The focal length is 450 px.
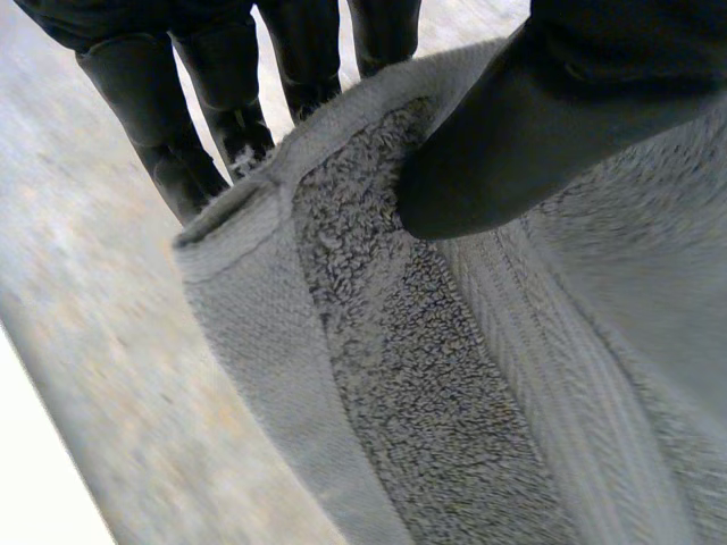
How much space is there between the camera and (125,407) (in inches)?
21.55

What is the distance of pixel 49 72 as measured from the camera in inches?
25.49

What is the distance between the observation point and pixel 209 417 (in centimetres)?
54.9

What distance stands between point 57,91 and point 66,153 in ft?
0.338

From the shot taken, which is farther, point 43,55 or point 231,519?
point 43,55

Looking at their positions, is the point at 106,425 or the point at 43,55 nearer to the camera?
the point at 106,425

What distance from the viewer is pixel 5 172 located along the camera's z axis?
2.003ft

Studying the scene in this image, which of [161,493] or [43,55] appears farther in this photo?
[43,55]

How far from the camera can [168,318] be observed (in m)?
0.576

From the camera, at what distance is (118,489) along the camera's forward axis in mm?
526

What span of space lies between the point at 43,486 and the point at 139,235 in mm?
318

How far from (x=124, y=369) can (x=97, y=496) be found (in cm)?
14.8

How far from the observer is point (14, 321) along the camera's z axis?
1.856 ft

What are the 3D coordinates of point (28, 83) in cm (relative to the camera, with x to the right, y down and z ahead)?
(-48.8, -28.1, 64.3)

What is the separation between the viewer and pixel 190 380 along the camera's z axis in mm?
558

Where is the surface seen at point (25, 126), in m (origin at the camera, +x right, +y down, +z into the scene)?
(-0.482, -0.213, 0.628)

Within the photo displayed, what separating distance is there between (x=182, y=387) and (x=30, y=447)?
180 millimetres

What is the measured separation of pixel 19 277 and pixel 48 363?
124 mm

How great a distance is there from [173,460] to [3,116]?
0.540 metres

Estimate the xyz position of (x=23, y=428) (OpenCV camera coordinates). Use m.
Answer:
(-0.404, 0.181, 0.523)

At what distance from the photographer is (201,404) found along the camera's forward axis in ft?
1.812
